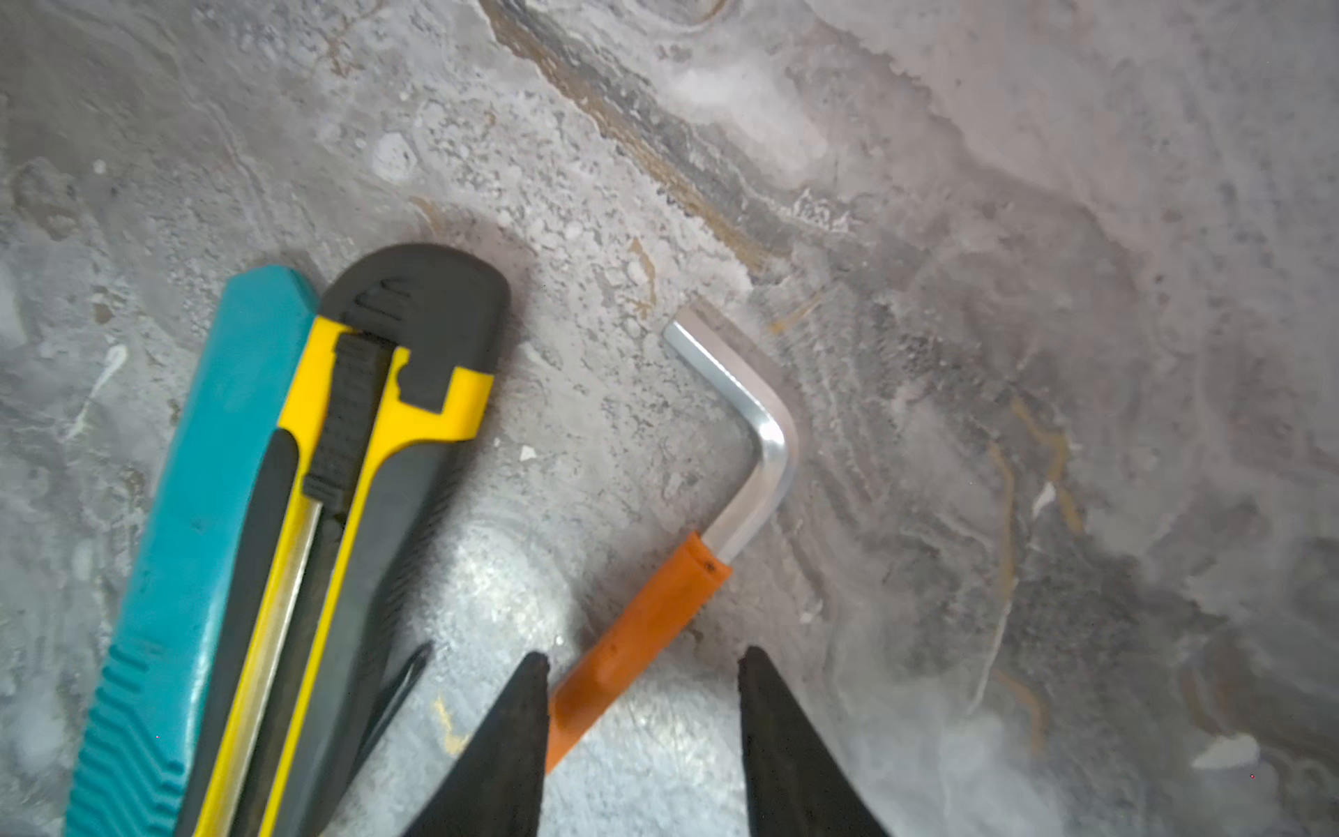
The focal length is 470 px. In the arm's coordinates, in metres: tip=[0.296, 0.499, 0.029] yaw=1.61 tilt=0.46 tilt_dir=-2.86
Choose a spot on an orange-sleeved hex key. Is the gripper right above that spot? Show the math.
Orange-sleeved hex key: at (690, 577)
Going straight down, the gripper lands at: (635, 660)
Error right in the picture ~ 0.013 m
Error up in the picture ~ 0.018 m
Picture right, in the arm's axes = (cos(yaw), sin(yaw)) = (cos(1.61), sin(1.61)) = (-0.039, 0.999)
Picture up, in the arm's axes = (-sin(yaw), cos(yaw)) = (-0.999, -0.039)
Move = error right * picture right + error up * picture up = 0.013 * (-0.039, 0.999) + 0.018 * (-0.999, -0.039) = (-0.018, 0.012) m
Target = tip + move = (0.296, 0.499) + (-0.018, 0.012) = (0.278, 0.511) m
Length of the move = sqrt((-0.018)**2 + 0.012**2) = 0.022 m
Lined up (within 0.02 m)? 0.022 >= 0.02, so no
